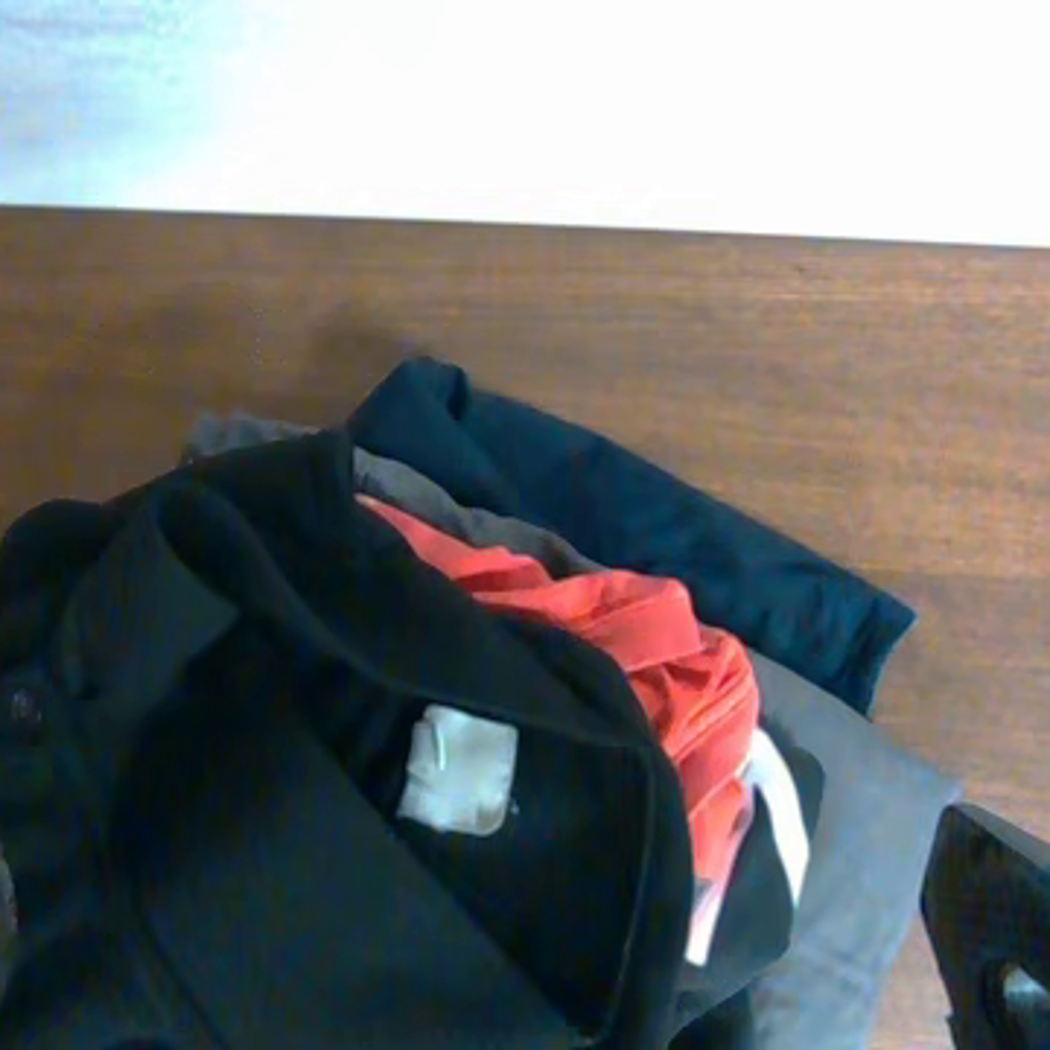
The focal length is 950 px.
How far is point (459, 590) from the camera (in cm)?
26.8
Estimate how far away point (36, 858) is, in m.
0.235
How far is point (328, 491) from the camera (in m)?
0.270
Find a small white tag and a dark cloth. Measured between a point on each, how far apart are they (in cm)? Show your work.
Small white tag: at (462, 753), depth: about 23.3 cm
Dark cloth: at (520, 465), depth: about 38.9 cm
Gap across the image: about 8.4 cm
Depth gap = 38.9 - 23.3 = 15.6 cm
Distance = sqrt(gap across the image^2 + depth gap^2) = sqrt(8.4^2 + 15.6^2) = 17.7 cm
